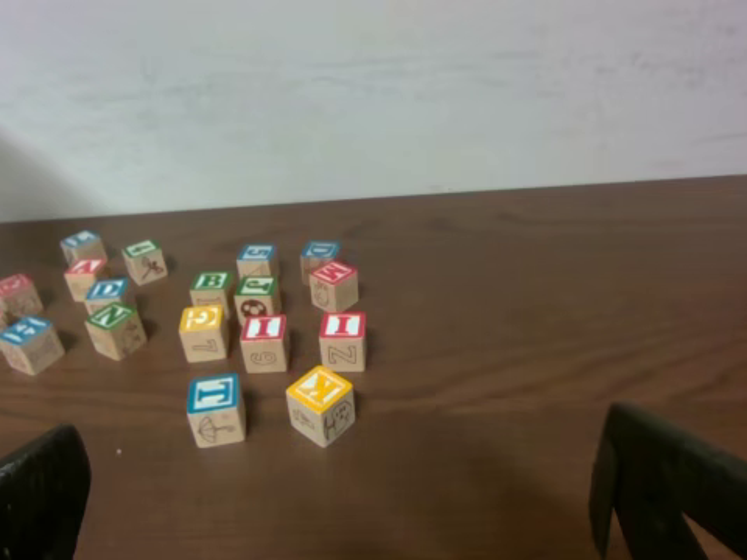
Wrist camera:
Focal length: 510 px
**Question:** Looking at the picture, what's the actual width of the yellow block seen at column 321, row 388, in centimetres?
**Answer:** About 2.7 cm.

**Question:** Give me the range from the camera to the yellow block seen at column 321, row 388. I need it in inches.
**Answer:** About 12.0 in.

